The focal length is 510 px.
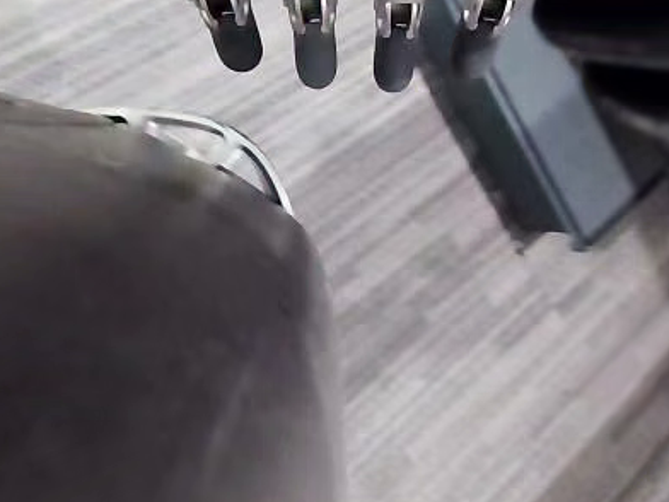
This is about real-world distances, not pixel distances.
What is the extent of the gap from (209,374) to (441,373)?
1.990 feet

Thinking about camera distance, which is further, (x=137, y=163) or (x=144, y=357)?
(x=137, y=163)

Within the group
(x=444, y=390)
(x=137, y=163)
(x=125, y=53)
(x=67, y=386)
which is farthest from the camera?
(x=444, y=390)

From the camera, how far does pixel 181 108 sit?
0.583 metres

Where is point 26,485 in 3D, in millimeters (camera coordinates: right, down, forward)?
(-47, 36, 88)

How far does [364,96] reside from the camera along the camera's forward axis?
64.6cm

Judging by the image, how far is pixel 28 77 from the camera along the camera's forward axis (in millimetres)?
535

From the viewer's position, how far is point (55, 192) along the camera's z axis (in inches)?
5.96

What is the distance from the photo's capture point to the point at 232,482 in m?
0.116

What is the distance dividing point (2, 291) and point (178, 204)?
7.3cm

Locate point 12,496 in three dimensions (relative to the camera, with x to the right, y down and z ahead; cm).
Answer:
(-4.8, 3.7, 8.6)

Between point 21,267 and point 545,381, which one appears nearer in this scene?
point 21,267

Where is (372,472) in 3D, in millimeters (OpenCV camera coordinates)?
(50, 273, 673)

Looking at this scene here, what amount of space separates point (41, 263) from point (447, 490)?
0.696 m

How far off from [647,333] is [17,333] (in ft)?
2.988

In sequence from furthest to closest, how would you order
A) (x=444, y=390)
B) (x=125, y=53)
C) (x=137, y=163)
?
(x=444, y=390) → (x=125, y=53) → (x=137, y=163)

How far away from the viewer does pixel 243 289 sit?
16.6 centimetres

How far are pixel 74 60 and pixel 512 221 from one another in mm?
575

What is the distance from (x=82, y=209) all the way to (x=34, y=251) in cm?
2.6

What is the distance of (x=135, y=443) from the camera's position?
105 millimetres

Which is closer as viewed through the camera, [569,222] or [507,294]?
[569,222]

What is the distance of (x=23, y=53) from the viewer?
53.1 centimetres

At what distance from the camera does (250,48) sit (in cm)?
14.7
